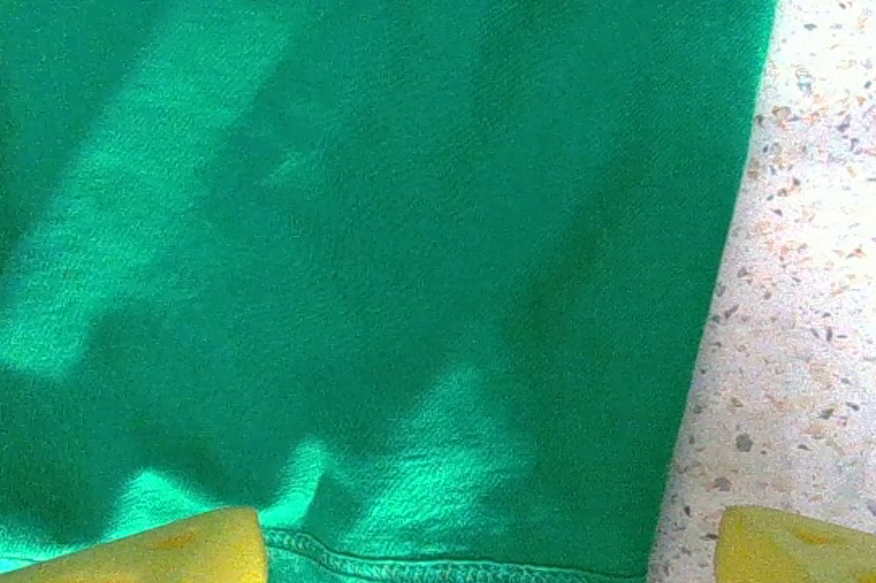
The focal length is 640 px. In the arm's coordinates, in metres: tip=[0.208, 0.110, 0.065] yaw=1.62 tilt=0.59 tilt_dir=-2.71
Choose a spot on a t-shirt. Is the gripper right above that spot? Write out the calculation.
T-shirt: pixel (345, 202)
Where the gripper would land: (544, 476)
Error right in the image ≈ -0.048 m
Error up in the image ≈ 0.066 m
Image right, in the arm's axes = (cos(yaw), sin(yaw)) = (cos(1.62), sin(1.62)) = (-0.049, 0.999)
Image up, in the arm's axes = (-sin(yaw), cos(yaw)) = (-0.999, -0.049)
Move = error right × image right + error up × image up = -0.048 × (-0.049, 0.999) + 0.066 × (-0.999, -0.049) = (-0.064, -0.051) m
New position = tip + move = (0.208, 0.110) + (-0.064, -0.051) = (0.144, 0.059) m
Distance to move = √((-0.064)² + (-0.051)²) = 0.082 m
Lined up (within 0.02 m)? 0.082 ≥ 0.02, so no
